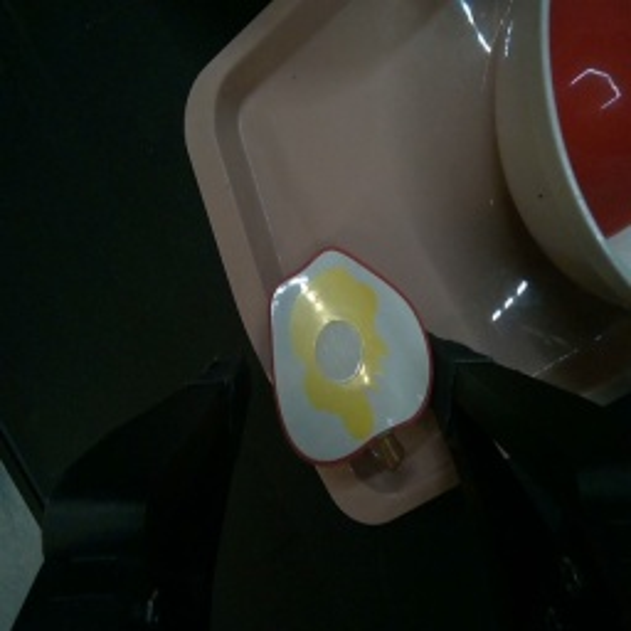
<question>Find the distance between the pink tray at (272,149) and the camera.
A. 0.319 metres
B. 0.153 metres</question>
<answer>B</answer>
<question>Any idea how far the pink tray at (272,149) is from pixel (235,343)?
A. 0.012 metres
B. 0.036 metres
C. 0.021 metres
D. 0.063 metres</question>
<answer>D</answer>
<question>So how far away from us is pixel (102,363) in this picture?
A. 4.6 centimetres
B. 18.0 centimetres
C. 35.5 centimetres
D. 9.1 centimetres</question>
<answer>B</answer>
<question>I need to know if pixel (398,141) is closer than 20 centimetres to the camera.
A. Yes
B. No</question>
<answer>A</answer>
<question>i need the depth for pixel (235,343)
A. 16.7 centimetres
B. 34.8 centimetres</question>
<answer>A</answer>
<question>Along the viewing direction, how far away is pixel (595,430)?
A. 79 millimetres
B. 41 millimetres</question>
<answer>A</answer>
